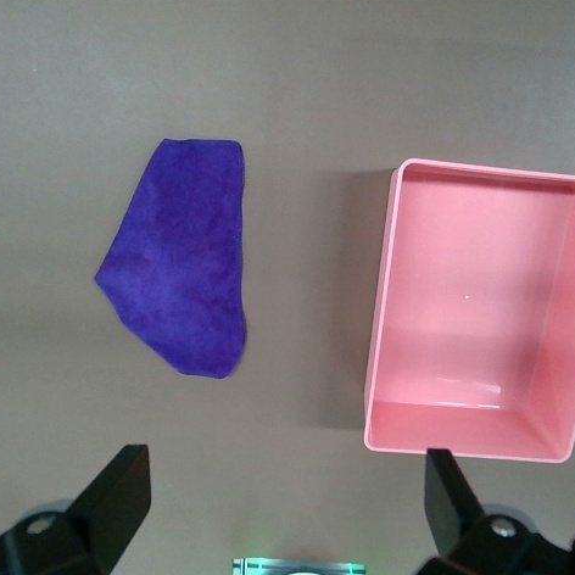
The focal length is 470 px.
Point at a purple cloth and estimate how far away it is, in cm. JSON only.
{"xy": [169, 272], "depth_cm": 57.2}
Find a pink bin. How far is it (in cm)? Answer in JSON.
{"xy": [500, 262], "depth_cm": 57.6}
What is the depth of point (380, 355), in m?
0.606
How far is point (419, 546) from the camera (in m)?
0.684
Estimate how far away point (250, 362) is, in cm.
60.8
